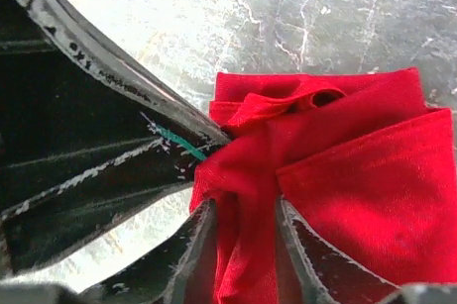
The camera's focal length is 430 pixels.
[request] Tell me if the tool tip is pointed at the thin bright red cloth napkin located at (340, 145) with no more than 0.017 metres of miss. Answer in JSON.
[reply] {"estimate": false}
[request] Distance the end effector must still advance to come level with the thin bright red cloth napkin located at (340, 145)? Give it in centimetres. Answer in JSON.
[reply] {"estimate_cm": 0.7}
